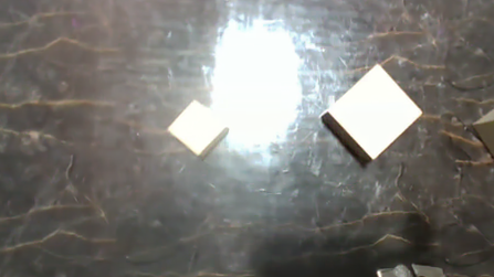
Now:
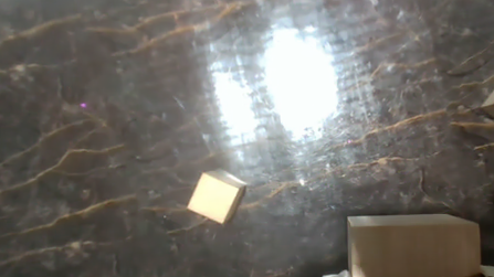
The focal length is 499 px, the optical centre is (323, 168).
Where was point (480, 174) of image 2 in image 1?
[453, 187]
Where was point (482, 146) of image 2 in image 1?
[463, 161]
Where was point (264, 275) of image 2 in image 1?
[220, 222]
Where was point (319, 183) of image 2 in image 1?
[302, 149]
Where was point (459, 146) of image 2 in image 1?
[442, 154]
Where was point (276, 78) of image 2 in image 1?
[292, 35]
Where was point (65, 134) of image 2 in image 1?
[62, 19]
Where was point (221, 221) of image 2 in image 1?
[197, 155]
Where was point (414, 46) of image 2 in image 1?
[429, 49]
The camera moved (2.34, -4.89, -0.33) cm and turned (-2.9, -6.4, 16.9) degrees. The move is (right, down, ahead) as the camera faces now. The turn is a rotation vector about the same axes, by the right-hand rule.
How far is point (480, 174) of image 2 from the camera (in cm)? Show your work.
Same point in image 1: (453, 187)
Lens distortion: small
Corrected for the turn = (453, 187) rotated by (2.9, 6.4, -16.9) degrees = (510, 114)
Shift in y = 114 - 174 = -60 px
Pixels from centre = 114 - 168 = -54 px
Depth = (focal length × move down - pixels from centre × move ahead) / shift = (499 × (-4.89) - (-54) × (-0.33)) / (-60) = (-2440.11 - 17.82) / (-60) = -2457.93 / (-60) = 41.0 cm
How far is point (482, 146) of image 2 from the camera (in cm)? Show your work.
Same point in image 1: (463, 161)
Lens distortion: small
Corrected for the turn = (463, 161) rotated by (2.9, 6.4, -16.9) degrees = (513, 85)
Shift in y = 85 - 146 = -61 px
Pixels from centre = 85 - 168 = -83 px
Depth = (focal length × move down - pixels from centre × move ahead) / shift = (499 × (-4.89) - (-83) × (-0.33)) / (-61) = (-2440.11 - 27.39) / (-61) = -2467.5 / (-61) = 40.5 cm
